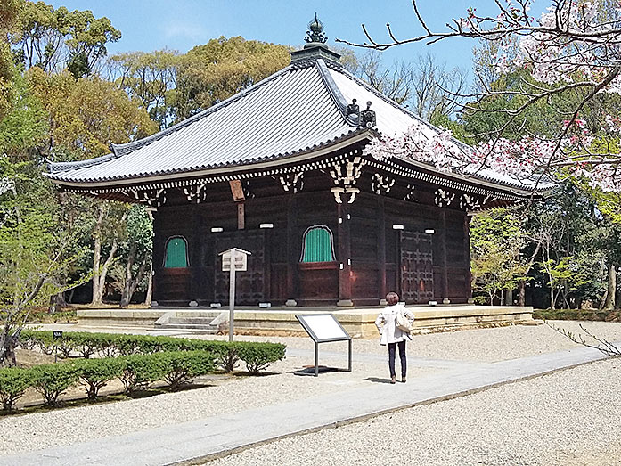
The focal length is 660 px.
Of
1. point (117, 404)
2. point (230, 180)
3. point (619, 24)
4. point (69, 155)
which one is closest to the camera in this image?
point (619, 24)

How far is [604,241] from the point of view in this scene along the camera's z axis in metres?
29.9

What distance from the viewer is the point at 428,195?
2172 cm

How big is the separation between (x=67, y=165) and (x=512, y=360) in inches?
655

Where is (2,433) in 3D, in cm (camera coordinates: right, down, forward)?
(-308, 200, 655)

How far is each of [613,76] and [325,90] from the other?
1918cm

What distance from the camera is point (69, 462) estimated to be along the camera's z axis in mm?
5320

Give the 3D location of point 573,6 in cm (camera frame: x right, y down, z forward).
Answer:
(178, -153, 444)

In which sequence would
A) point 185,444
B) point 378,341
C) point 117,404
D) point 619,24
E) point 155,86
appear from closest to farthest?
1. point 619,24
2. point 185,444
3. point 117,404
4. point 378,341
5. point 155,86

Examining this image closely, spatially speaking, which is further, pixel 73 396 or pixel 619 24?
pixel 73 396

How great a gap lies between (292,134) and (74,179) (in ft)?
23.9

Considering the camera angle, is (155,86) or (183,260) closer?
(183,260)

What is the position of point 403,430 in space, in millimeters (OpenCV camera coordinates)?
(941, 2009, 6656)

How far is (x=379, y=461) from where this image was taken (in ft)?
18.1

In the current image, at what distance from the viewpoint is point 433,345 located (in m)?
15.3

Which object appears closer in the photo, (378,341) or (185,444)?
(185,444)

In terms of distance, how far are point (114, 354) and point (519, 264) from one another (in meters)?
25.3

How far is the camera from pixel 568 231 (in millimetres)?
34094

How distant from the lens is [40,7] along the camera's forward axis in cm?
4453

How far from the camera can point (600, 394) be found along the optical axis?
895 centimetres

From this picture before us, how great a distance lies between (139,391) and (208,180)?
11008 mm

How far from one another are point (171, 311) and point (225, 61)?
29005 mm

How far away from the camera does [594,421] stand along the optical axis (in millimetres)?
7145
